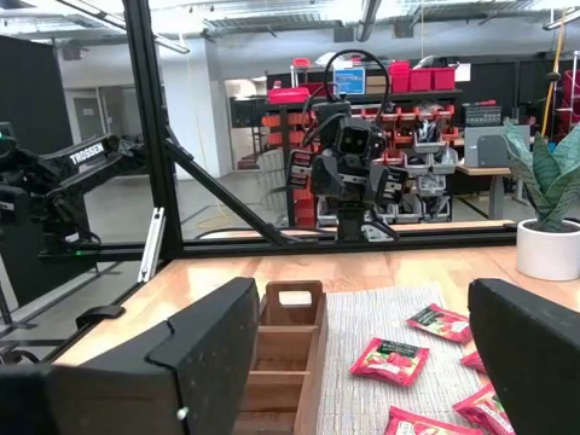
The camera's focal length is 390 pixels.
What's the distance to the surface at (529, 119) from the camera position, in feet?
Approx. 11.4 feet.

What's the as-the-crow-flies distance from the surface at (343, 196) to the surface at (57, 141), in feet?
Approx. 10.2 feet.

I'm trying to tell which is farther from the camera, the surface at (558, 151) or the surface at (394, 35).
The surface at (394, 35).

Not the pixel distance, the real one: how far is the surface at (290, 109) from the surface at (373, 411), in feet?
Approx. 6.6 feet.

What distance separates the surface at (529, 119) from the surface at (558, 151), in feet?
Approx. 11.7 feet.

